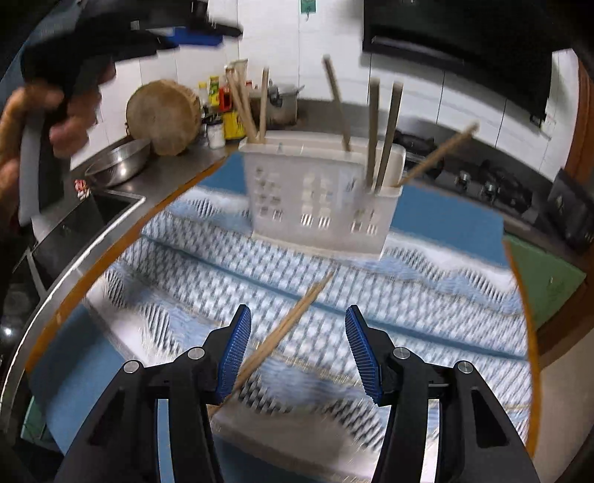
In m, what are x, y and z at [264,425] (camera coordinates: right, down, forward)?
(-0.029, 0.159, 0.166)

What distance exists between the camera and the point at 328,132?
32.79 inches

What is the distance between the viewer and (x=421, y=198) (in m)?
0.398

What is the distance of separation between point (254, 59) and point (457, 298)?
1.247 m

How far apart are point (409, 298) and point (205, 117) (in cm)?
79.4

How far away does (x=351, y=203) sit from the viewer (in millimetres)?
251

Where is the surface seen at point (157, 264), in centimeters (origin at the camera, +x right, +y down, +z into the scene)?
(-21.1, 1.8, 30.4)

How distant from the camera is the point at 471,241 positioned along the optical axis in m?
0.324

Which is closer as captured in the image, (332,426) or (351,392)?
(332,426)

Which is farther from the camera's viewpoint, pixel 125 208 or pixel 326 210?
pixel 125 208

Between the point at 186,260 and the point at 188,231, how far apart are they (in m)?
0.065

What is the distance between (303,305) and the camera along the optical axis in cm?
25.4

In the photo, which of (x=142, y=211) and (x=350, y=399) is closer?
(x=350, y=399)

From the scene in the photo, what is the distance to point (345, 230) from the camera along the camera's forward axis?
11.09 inches

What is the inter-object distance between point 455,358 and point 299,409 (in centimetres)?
18.3

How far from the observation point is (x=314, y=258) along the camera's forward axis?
0.309 metres

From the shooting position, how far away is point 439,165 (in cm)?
61.9

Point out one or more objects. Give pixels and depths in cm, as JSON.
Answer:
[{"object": "cloth", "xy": [334, 297], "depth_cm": 26.3}, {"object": "caddy", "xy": [319, 201], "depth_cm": 25.8}]
